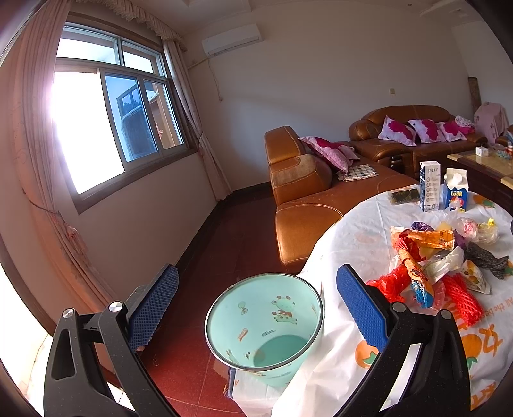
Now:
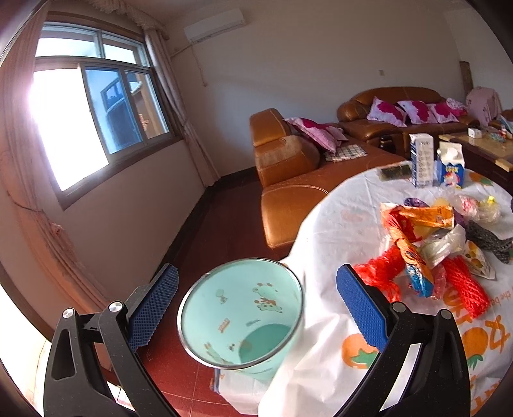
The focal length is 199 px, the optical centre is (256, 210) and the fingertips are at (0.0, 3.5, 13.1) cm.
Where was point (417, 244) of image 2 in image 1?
[421, 263]
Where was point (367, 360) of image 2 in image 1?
[372, 360]
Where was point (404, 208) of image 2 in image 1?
[412, 232]
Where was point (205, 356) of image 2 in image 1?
[228, 360]
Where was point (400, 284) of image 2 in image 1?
[406, 297]
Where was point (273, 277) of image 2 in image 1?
[292, 291]
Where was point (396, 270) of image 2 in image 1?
[403, 286]
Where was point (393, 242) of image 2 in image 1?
[401, 261]
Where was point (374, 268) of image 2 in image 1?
[385, 283]
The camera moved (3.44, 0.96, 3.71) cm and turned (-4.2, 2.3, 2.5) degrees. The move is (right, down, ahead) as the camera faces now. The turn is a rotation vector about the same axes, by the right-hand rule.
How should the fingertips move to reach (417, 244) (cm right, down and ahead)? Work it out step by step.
Match in image 1: (421, 263)
Lens distortion: too large to triangulate
Depth ≈ 21.1 cm
Right of the camera ≈ 23.0 cm
Down from the camera ≈ 4.8 cm
Offset = (right, down, depth) - fingertips = (23.0, 4.8, 21.1) - (0.0, 3.5, 13.1) = (23.0, 1.3, 8.0) cm
Would the fingertips close on that exact spot? no
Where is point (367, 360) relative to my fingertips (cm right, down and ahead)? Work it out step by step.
Match in image 1: (372, 360)
Lens distortion: too large to triangulate
Depth ≈ 14.6 cm
Right of the camera ≈ 12.4 cm
Down from the camera ≈ 16.6 cm
Offset = (right, down, depth) - fingertips = (12.4, 16.6, 14.6) - (0.0, 3.5, 13.1) = (12.4, 13.1, 1.5) cm
Would the fingertips close on that exact spot? no
